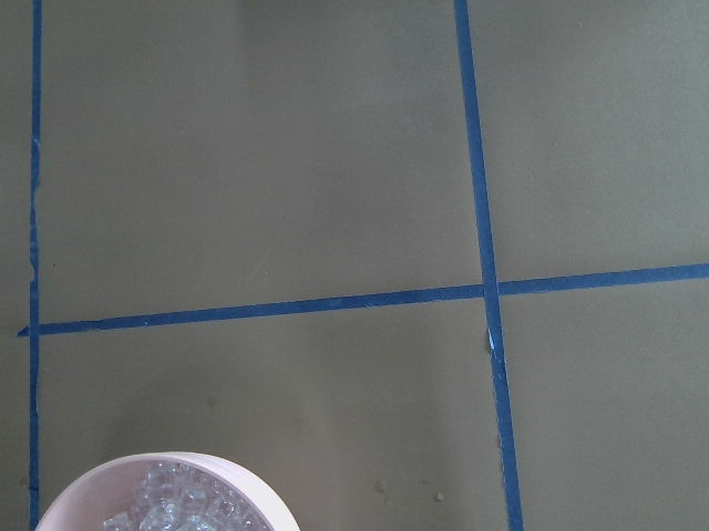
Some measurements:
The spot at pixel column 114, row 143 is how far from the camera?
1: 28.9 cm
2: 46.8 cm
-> 2: 46.8 cm
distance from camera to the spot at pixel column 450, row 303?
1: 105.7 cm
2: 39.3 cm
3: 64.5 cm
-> 2: 39.3 cm
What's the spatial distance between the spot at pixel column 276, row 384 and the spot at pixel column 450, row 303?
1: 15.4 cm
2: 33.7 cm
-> 1: 15.4 cm
